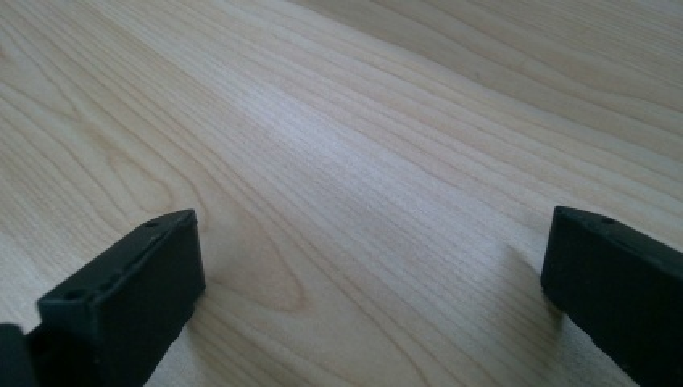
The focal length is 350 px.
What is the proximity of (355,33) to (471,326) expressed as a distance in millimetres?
116

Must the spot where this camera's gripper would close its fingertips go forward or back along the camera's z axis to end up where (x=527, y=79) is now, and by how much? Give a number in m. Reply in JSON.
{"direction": "forward", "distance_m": 0.018}

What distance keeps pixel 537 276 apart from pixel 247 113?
0.346 feet

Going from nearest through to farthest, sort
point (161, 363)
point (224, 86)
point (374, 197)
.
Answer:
point (161, 363) < point (374, 197) < point (224, 86)

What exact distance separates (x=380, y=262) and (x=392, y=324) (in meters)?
0.017

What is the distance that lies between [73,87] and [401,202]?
0.416ft

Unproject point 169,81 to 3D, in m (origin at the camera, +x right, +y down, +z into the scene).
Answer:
(-0.064, -0.042, 0.130)

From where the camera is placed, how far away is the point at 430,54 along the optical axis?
0.448 feet

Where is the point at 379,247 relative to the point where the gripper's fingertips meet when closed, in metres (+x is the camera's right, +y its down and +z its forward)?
(0.002, 0.007, -0.010)

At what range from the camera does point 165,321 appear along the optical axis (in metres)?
0.068

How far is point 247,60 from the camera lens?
0.443ft

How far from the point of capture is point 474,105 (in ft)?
0.411

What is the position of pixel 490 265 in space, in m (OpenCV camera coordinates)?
(0.043, 0.020, 0.100)

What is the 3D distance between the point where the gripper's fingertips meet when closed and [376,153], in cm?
2.2

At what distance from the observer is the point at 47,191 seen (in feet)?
0.360

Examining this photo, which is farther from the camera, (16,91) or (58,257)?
(16,91)

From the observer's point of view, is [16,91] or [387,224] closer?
[387,224]

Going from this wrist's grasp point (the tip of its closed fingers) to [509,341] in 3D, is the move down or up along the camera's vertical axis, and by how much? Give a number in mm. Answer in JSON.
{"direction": "down", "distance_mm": 30}

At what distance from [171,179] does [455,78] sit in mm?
106

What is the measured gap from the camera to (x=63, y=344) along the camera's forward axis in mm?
52

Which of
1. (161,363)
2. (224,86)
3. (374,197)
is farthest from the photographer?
(224,86)

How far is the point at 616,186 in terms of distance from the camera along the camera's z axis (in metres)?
0.111

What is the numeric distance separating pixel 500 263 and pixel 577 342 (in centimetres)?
2.6

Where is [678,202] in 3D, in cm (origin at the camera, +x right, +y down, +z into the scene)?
(10.6, 0.2, 10.8)

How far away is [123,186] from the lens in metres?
0.111

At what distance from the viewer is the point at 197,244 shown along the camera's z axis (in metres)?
0.081
